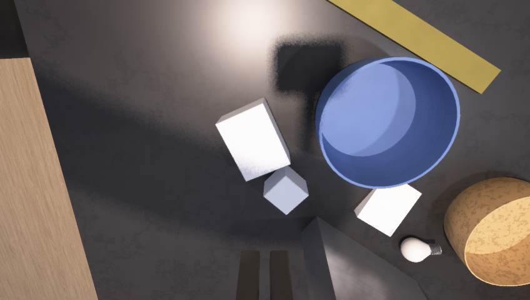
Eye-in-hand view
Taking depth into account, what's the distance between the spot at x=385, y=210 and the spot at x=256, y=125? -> 16.9 centimeters.
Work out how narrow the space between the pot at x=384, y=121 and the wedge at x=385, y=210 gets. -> 2.5 centimeters.
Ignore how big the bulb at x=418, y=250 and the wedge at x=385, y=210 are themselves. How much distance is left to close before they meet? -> 2.0 centimeters.
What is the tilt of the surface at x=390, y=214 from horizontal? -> 13°.
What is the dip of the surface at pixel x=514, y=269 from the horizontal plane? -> 86°.
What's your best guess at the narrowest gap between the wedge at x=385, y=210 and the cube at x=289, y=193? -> 6.6 centimeters.
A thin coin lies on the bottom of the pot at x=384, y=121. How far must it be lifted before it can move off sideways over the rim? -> 5.3 centimeters.
